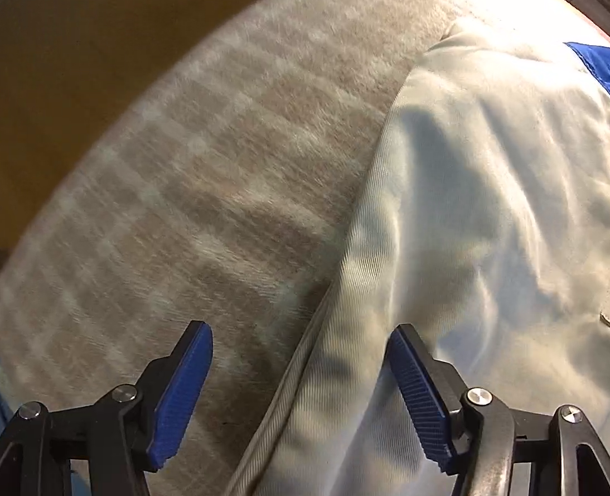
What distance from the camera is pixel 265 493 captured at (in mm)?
112

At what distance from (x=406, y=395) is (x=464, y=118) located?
0.13m

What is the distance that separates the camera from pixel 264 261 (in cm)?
16.6

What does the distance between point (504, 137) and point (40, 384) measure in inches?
11.73

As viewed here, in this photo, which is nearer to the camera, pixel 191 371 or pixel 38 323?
pixel 191 371

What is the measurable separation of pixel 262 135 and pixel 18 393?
8.80 inches

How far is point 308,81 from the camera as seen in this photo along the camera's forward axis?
0.19 m

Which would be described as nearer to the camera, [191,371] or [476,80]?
[191,371]

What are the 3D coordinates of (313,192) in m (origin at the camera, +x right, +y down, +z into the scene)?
(0.004, -0.028, 0.175)

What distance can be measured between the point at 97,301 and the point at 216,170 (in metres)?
0.10

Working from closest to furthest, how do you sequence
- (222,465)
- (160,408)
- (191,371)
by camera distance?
(160,408)
(191,371)
(222,465)

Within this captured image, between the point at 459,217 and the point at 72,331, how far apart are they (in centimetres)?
21.0

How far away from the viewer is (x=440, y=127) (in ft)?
0.48

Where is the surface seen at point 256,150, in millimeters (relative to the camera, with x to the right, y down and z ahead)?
(-26, -53, 181)

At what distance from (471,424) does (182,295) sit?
13.9 centimetres

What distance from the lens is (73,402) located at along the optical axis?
0.484 feet

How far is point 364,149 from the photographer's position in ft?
0.59

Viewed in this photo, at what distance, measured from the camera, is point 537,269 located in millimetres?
153

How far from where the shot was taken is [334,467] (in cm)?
11.4

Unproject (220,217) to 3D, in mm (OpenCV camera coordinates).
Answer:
(-43, -15, 171)

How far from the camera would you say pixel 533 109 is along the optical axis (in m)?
0.16

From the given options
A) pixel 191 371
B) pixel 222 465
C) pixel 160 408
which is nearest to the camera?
pixel 160 408

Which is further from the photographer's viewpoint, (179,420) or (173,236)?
(173,236)
